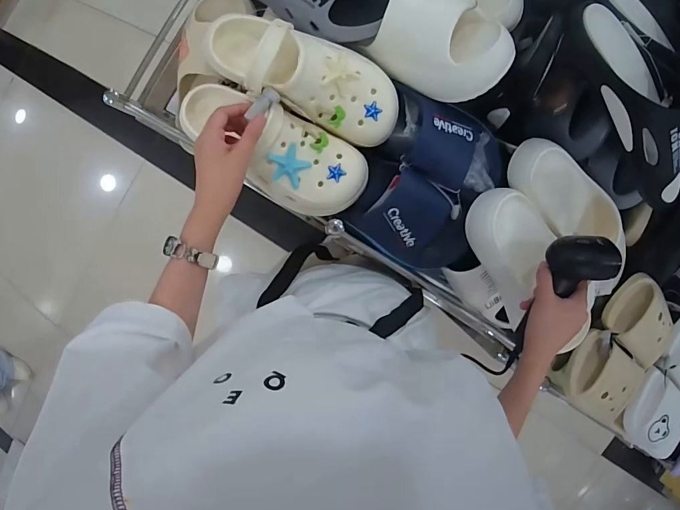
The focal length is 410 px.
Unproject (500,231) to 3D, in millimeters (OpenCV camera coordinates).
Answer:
(190, -23, 455)

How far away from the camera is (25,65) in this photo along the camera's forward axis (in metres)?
1.216

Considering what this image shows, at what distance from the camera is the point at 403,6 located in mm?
412

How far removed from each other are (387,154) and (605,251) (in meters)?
0.298

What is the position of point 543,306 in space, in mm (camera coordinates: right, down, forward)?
(227, 59, 410)

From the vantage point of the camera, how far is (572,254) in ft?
1.309

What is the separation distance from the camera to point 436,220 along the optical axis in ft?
1.659

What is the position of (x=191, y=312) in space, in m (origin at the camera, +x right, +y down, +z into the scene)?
(-0.145, 0.058, 0.385)

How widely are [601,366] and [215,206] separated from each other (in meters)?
0.576

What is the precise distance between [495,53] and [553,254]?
0.226m

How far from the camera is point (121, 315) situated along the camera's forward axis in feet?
1.103

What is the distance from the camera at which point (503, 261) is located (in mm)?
467

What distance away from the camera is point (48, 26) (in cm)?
119.2

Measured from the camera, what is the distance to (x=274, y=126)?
433 millimetres

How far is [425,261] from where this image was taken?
1.793ft

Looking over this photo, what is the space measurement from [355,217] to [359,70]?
18.5 centimetres

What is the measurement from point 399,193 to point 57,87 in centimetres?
149.7
